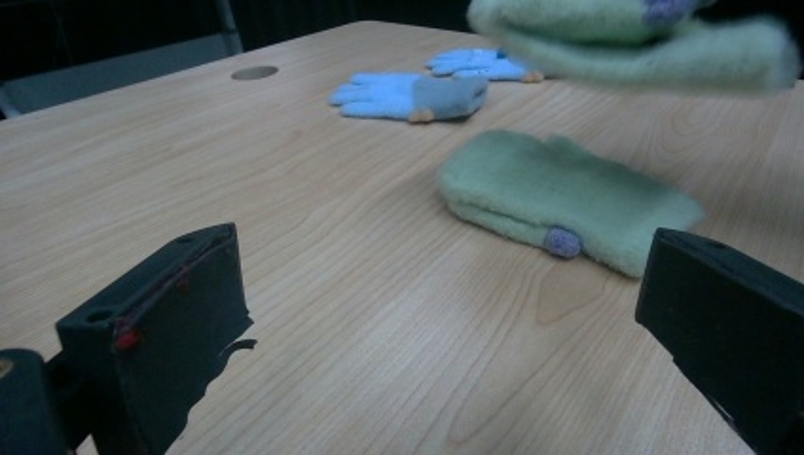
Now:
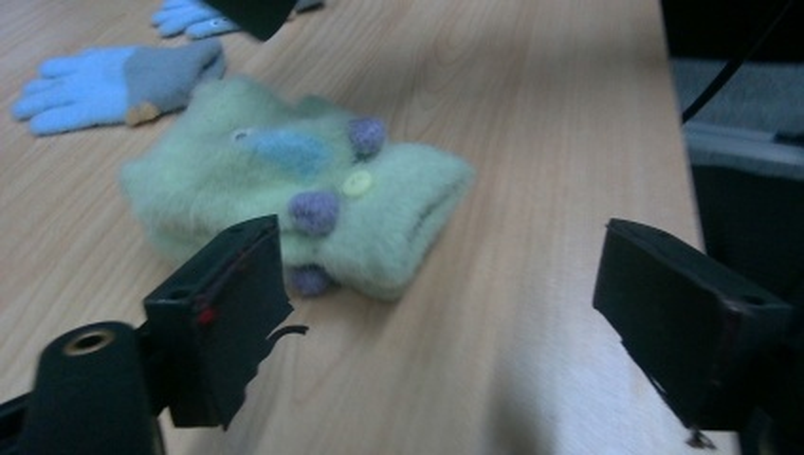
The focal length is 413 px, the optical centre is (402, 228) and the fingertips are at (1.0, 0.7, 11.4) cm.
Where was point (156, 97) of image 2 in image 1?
[436, 106]
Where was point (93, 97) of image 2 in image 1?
[388, 99]
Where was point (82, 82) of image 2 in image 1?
[381, 89]
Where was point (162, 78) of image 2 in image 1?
[442, 95]
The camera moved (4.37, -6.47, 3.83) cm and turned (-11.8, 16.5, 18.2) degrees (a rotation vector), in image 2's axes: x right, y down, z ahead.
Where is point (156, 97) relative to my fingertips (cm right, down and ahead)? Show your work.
Match in image 1: (436, 106)
Lens distortion: small
Without the rotation = (436, 106) rotated by (11.8, -16.5, -18.2) degrees = (255, 16)
Disparity in x = 255 − 156 = 99 px
Pixels from centre = 255 − 402 = -147 px
Depth = (focal length × move right − pixels from centre × move ahead) ÷ disparity = (413 × 4.37 − (-147) × 3.83) ÷ 99 = (1804.81 − (-563.01)) ÷ 99 = 2367.82 ÷ 99 = 23.9 cm
Right of the camera = (x − centre x) × depth ÷ focal length = (156 − 402) × 23.9 ÷ 413 = -14.2 cm
Down from the camera = (y − centre y) × depth ÷ focal length = (97 − 228) × 23.9 ÷ 413 = -7.6 cm
From the fingertips = (right, down, depth) − fingertips = (-14.2, -7.6, 23.9) − (1.0, 0.7, 11.4) = (-15.2, -8.3, 12.5) cm
Between the fingers? no
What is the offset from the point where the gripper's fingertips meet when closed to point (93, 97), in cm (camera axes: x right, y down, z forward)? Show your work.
Match in image 1: (388, 99)
Lens distortion: small
Without the rotation = (388, 99) rotated by (11.8, -16.5, -18.2) degrees = (196, 19)
Disparity in x = 196 − 93 = 103 px
Pixels from centre = 196 − 402 = -206 px
Depth = (focal length × move right − pixels from centre × move ahead) ÷ disparity = (413 × 4.37 − (-206) × 3.83) ÷ 103 = (1804.81 − (-788.98)) ÷ 103 = 2593.79 ÷ 103 = 25.2 cm
Right of the camera ≈ -19.1 cm
Down from the camera ≈ -8.0 cm
From the fingertips = (right, down, depth) − fingertips = (-19.1, -8.0, 25.2) − (1.0, 0.7, 11.4) = (-20.1, -8.7, 13.8) cm
Between the fingers? no
